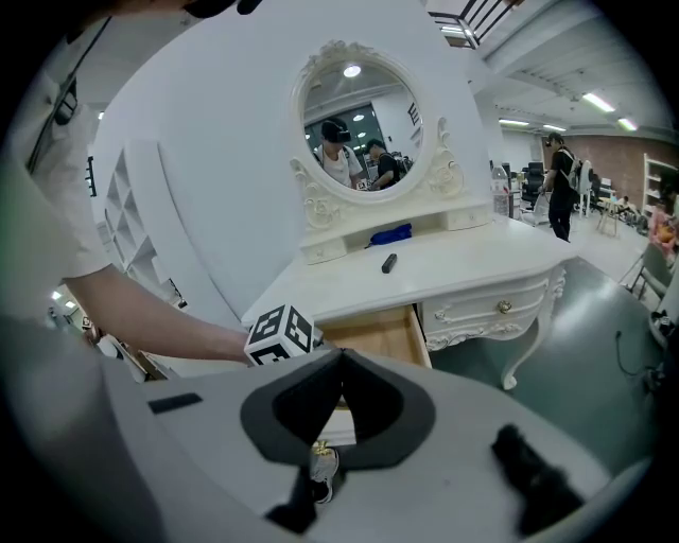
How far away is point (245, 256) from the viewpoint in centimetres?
83.4

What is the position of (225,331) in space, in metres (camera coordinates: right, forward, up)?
(-0.180, 0.205, -0.092)

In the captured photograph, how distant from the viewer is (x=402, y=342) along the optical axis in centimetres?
36.4

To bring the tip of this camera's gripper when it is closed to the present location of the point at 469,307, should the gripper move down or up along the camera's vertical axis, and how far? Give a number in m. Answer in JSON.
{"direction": "down", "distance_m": 0.031}

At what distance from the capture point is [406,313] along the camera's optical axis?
0.396 m

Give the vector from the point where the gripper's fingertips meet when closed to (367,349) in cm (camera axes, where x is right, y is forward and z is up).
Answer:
(6.9, 27.2, -14.4)

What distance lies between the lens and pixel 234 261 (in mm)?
859

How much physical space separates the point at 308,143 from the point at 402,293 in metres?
0.650

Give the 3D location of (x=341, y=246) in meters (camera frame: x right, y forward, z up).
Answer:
(-0.007, 0.591, 0.093)

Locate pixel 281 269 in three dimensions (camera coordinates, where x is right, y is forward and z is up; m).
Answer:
(-0.335, 0.844, 0.008)

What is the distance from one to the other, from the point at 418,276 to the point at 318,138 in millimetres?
642

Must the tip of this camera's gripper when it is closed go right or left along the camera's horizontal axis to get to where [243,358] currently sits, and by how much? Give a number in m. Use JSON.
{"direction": "left", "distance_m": 0.142}

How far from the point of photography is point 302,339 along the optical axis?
0.193 m

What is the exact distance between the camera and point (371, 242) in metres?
0.625

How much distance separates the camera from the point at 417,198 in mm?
568

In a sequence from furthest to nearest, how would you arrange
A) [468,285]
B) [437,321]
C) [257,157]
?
1. [257,157]
2. [437,321]
3. [468,285]

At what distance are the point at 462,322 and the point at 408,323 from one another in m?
0.139

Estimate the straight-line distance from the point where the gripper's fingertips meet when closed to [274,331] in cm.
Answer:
9.8

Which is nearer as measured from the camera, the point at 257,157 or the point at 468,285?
the point at 468,285

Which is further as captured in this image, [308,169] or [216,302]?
[216,302]

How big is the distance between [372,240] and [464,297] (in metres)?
0.399

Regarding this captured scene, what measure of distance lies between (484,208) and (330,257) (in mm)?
593

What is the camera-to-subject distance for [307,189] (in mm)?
604

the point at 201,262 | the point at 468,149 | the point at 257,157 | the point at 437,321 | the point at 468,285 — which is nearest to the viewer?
the point at 468,285

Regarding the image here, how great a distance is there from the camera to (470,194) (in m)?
0.519

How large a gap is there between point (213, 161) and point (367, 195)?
0.807m

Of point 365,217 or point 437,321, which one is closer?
point 437,321
